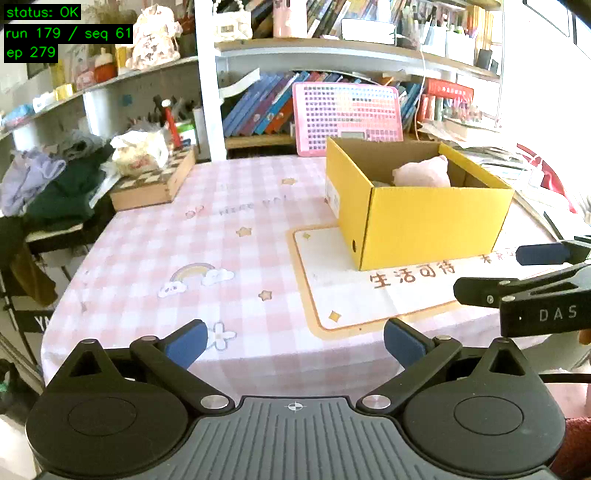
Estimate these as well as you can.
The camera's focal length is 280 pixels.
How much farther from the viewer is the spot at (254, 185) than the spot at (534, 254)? Around 40.2 centimeters.
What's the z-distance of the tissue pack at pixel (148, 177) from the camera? Around 52.7 centimeters.
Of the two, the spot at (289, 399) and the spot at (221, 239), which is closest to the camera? The spot at (289, 399).
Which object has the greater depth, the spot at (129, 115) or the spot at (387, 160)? The spot at (129, 115).
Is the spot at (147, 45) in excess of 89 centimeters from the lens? Nope.
